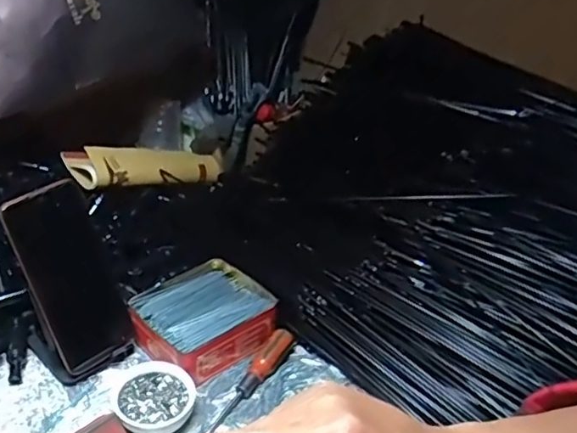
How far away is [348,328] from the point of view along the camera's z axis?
22.47 inches

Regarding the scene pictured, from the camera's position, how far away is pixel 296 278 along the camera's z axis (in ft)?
2.019

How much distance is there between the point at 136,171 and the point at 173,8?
222 mm

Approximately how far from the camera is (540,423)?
0.260 meters

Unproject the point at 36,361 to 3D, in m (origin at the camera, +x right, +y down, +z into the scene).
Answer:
(-0.251, 0.143, 0.537)

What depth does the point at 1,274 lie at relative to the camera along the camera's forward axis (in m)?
0.565

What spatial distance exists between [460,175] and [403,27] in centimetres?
29.5

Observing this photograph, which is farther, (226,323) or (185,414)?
(226,323)

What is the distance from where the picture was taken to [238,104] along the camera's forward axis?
0.834 m

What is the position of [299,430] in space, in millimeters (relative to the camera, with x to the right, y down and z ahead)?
(4, 71, 190)

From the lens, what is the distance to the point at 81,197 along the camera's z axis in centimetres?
67.8

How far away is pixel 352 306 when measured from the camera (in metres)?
0.588

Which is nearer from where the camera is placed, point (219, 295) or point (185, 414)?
point (185, 414)

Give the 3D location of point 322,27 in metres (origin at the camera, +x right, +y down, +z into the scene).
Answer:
(0.042, -0.277, 0.957)

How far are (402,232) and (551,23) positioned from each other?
322 millimetres

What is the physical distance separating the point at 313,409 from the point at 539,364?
37.9 cm

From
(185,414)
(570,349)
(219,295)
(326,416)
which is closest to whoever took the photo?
(326,416)

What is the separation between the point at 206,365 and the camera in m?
0.534

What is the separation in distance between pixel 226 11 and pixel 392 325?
518 mm

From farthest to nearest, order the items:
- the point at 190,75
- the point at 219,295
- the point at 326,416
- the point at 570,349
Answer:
the point at 190,75 → the point at 219,295 → the point at 570,349 → the point at 326,416

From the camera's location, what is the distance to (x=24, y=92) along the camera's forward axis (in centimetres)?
61.3

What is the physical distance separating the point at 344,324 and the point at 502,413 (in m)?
0.152
